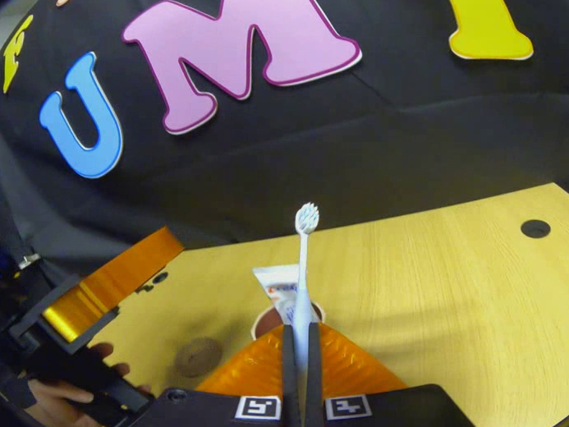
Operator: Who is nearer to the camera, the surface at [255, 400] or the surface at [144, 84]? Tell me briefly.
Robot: It looks like the surface at [255, 400] is nearer.
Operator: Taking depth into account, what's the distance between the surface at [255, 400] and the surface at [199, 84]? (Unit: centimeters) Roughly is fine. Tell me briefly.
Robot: I get 48 cm.
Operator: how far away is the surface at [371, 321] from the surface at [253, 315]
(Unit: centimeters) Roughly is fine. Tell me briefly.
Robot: Roughly 20 cm in a straight line.
